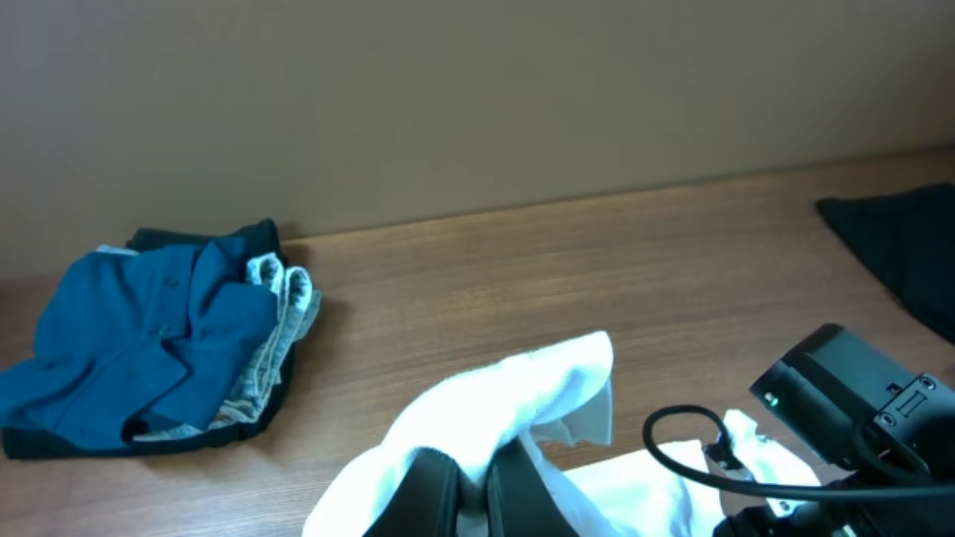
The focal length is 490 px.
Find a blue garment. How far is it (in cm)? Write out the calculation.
Location: (154, 327)
Edge pixels: (33, 358), (271, 332)
Size in pixels = √((271 − 33)² + (358 − 332)²) = 239 px
Real size ≈ 22.3 cm
Depth = focal length × real size / size in pixels = 490 × 22.3 / 239 = 45.7 cm
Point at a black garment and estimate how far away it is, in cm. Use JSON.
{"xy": [27, 445], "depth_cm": 48.5}
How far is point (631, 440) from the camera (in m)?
0.48
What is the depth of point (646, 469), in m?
0.46
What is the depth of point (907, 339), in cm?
53.5
